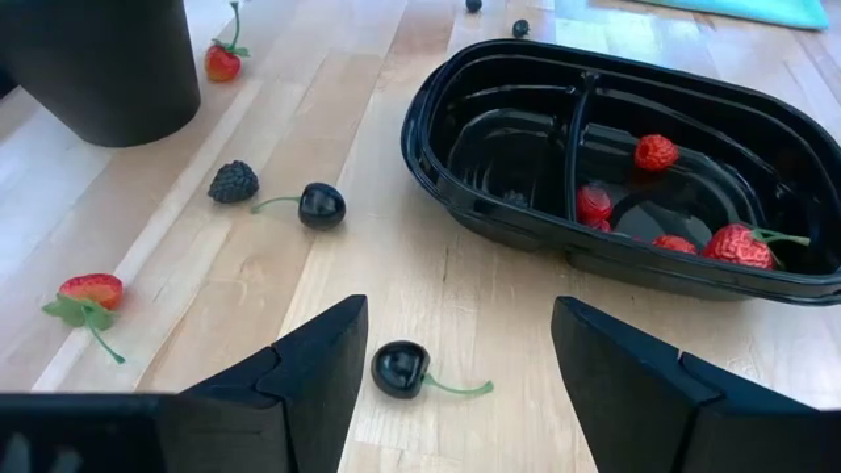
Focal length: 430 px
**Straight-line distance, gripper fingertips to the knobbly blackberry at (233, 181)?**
Looks like 18.1 cm.

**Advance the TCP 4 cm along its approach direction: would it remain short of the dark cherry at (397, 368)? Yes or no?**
Yes.

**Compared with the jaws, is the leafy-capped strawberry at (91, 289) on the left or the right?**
Left, I think.

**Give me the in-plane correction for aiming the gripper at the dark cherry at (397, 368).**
2.2 cm to the left and 5.7 cm down.

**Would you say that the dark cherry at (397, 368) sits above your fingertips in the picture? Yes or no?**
No.

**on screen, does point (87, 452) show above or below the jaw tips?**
In the photo, point (87, 452) is below the jaw tips.

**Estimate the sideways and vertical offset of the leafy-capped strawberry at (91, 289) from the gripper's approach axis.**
It's 16.2 cm to the left and 3.1 cm down in the gripper's frame.

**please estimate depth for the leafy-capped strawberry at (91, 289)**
Close to 19.2 cm.

